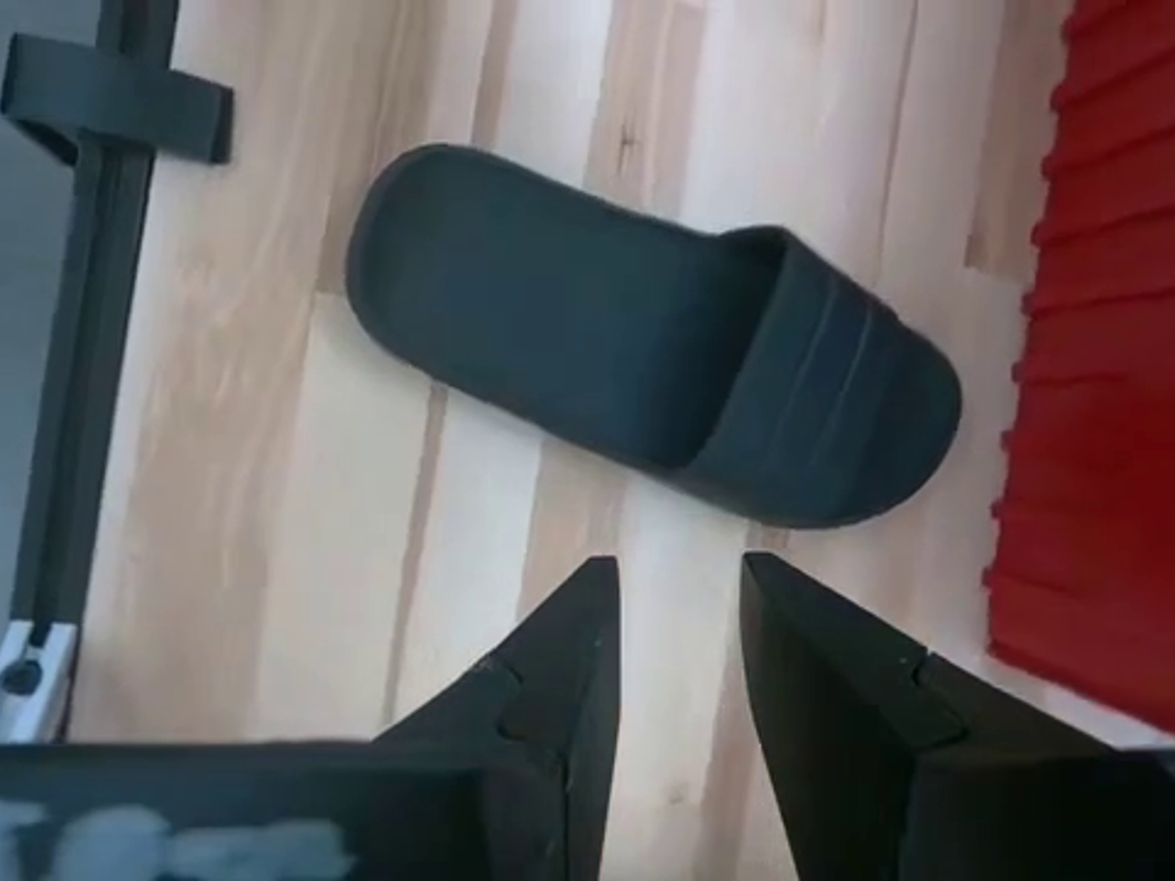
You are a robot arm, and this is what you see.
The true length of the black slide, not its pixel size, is 23.8 centimeters.
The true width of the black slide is 8.6 centimeters.
